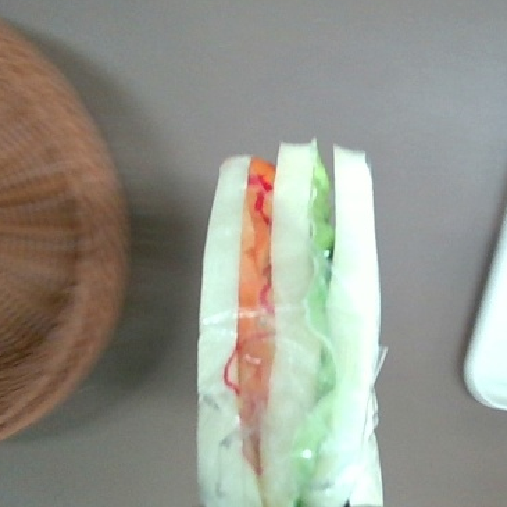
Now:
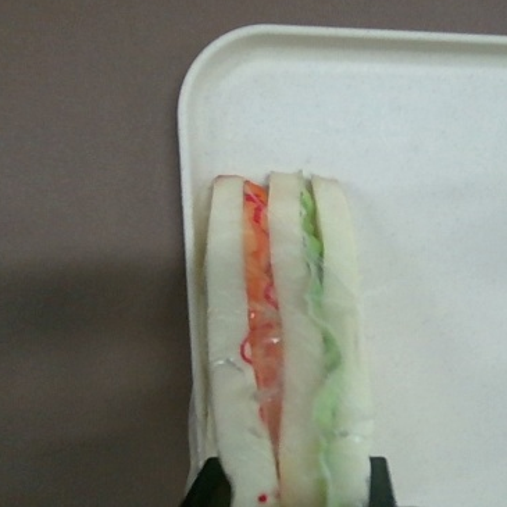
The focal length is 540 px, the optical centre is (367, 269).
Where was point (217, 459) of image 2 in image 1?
on the gripper
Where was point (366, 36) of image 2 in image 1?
out of view
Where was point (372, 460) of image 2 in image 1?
on the gripper
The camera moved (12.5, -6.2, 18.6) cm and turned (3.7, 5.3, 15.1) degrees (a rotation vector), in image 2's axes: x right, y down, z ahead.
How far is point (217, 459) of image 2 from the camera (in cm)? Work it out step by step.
In image 1: it moves with the camera, so can't triangulate
Depth ≈ 15.0 cm
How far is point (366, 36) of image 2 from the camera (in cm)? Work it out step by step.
In image 1: out of view, so can't triangulate
Depth ≈ 22.2 cm
